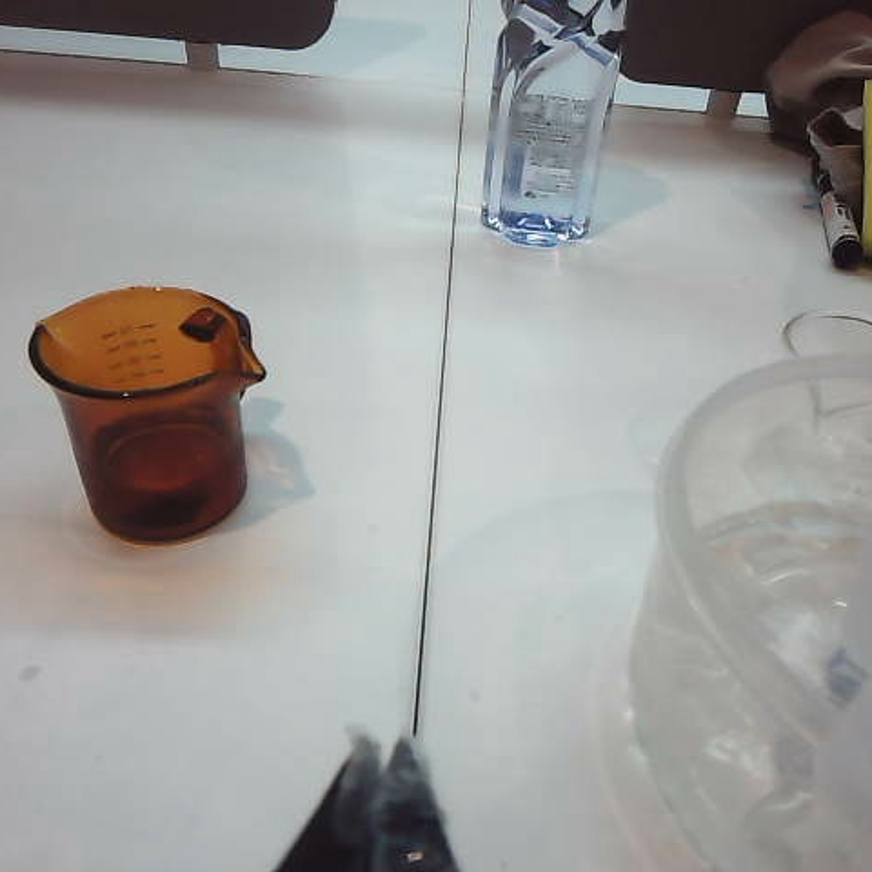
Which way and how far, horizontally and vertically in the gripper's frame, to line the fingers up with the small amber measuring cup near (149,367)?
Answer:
left by 9.8cm, then down by 4.2cm
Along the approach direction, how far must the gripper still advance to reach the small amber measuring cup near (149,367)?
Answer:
around 17.8cm
